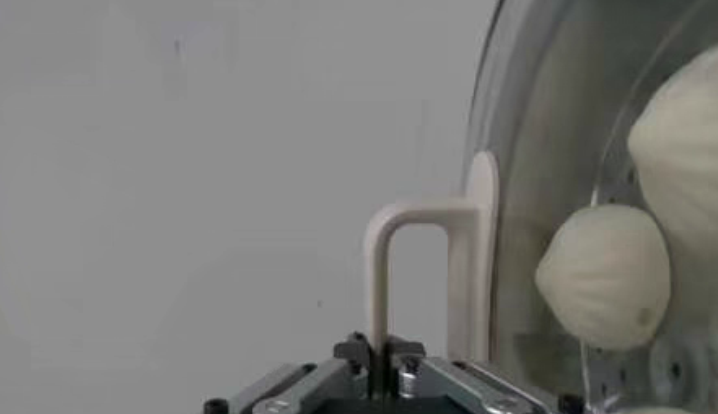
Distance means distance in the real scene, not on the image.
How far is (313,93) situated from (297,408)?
36.5 cm

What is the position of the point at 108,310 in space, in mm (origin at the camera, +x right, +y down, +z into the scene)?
(-239, 98, 500)

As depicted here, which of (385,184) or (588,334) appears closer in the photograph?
(588,334)

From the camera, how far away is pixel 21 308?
1.642 ft

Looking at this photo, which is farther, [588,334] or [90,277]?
[90,277]

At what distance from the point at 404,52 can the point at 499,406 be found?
0.381 m

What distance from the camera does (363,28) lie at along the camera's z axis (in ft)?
1.566

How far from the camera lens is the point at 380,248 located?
0.231 meters

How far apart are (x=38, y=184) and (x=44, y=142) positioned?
0.040 m

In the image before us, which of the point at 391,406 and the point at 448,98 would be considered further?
the point at 448,98

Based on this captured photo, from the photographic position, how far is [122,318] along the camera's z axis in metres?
0.501

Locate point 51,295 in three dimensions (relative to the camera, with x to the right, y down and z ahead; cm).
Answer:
(-29.4, 8.5, 49.9)

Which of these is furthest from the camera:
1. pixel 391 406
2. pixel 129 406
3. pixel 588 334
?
pixel 129 406

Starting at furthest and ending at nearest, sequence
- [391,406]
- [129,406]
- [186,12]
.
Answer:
[129,406]
[186,12]
[391,406]

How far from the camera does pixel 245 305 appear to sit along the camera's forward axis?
50.2 cm

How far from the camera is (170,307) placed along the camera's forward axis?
1.640ft

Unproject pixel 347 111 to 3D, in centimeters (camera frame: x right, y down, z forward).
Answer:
(-1.1, -8.5, 48.5)

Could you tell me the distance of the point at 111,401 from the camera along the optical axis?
0.511 meters

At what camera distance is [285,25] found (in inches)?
18.67

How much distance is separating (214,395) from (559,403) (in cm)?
42.8

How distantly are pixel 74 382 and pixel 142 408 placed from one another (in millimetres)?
71

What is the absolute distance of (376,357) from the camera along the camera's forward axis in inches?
8.87

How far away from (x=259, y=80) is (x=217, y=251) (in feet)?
0.527
